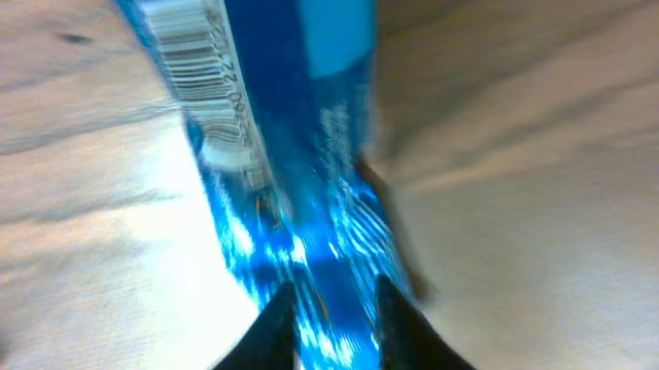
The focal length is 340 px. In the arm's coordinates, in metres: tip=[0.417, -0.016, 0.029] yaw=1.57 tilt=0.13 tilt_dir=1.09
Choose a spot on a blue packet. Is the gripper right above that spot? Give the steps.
Blue packet: at (262, 61)
Where the gripper would land: (317, 244)
Gap right in the image ≈ -0.014 m
Gap up in the image ≈ 0.063 m
Image right, in the arm's axes = (cos(yaw), sin(yaw)) = (cos(1.57), sin(1.57)) = (0.001, 1.000)
Image up, in the arm's axes = (-sin(yaw), cos(yaw)) = (-1.000, 0.001)
Move = gap right · image right + gap up · image up = -0.014 · (0.001, 1.000) + 0.063 · (-1.000, 0.001) = (-0.063, -0.014) m
Goal = tip + move = (0.417, -0.016) + (-0.063, -0.014) = (0.354, -0.030) m
Length of the move = √((-0.063)² + (-0.014)²) = 0.065 m
Lined up (within 0.02 m)? 0.065 ≥ 0.02, so no
